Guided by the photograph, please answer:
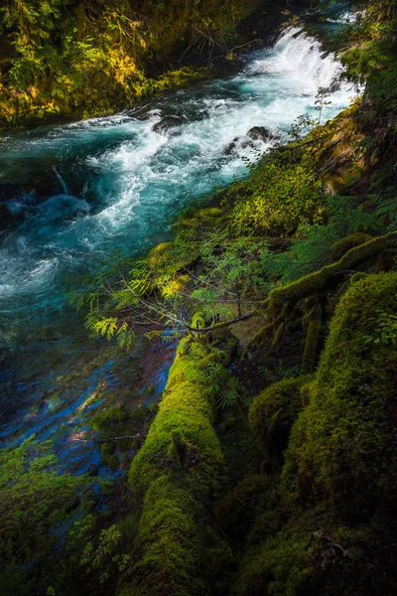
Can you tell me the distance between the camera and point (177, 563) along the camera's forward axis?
6.79ft

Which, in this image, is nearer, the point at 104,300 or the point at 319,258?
the point at 319,258

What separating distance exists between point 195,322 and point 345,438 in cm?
347

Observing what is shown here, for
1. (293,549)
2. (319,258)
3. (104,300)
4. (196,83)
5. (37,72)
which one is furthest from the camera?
(196,83)

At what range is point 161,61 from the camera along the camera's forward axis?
57.2 feet

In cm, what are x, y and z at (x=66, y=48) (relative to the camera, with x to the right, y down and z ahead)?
(-536, -1017, 1355)

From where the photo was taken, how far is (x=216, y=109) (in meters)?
14.6

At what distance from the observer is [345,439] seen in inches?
57.8

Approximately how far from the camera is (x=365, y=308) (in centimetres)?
174

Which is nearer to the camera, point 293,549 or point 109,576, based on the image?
point 293,549

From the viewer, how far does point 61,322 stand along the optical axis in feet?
22.3

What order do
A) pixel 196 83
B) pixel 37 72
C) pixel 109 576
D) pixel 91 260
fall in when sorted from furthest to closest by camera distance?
pixel 196 83 > pixel 37 72 > pixel 91 260 > pixel 109 576

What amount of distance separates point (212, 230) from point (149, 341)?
8.47 feet

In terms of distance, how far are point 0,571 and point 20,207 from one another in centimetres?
955

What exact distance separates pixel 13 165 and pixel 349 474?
12.8 meters

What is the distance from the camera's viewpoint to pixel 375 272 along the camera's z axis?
2691mm

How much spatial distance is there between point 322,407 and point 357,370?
0.28 metres

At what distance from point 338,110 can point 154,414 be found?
44.5 feet

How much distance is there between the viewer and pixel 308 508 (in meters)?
1.72

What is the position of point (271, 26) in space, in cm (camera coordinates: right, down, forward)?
(502, -1868, 2289)

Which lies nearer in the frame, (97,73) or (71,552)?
(71,552)

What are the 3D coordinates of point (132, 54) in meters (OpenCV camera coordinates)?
(-3.13, -11.54, 15.75)

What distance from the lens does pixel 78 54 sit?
13797 mm
